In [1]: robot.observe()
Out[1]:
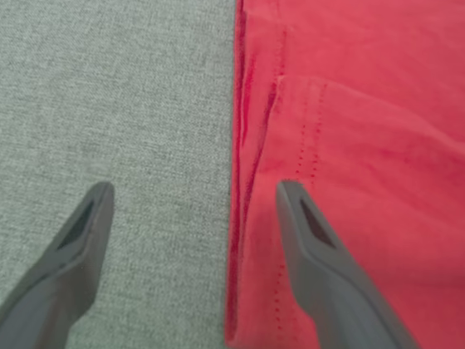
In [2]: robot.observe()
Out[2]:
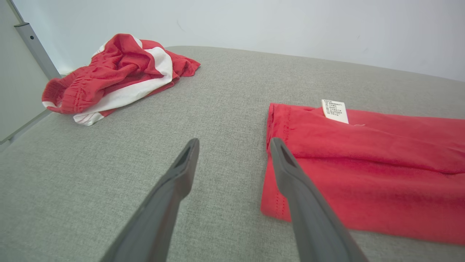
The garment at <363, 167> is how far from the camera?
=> About 6.2 inches
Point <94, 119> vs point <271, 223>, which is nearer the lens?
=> Point <271, 223>
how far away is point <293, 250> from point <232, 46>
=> About 23.0 inches
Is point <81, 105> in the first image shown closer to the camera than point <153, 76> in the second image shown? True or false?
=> True
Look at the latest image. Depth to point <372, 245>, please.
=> About 5.3 inches
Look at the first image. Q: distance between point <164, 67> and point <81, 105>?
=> About 1.4 inches
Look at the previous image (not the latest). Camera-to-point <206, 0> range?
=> About 7.2 inches
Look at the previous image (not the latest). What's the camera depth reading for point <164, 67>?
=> About 6.2 inches
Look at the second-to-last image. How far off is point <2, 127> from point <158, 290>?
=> About 3.1 inches
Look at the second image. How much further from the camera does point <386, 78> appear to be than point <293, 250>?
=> About 6.9 inches
